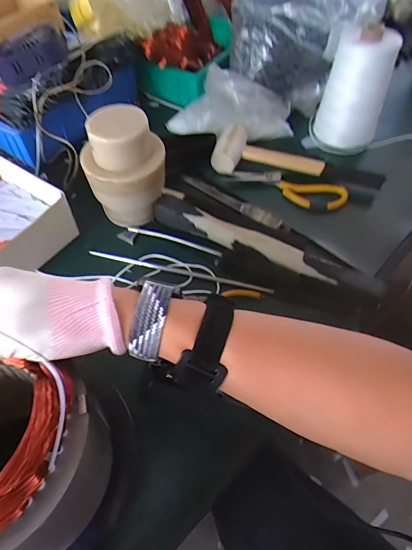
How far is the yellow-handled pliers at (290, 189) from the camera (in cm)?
58.8
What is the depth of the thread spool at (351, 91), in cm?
61.6
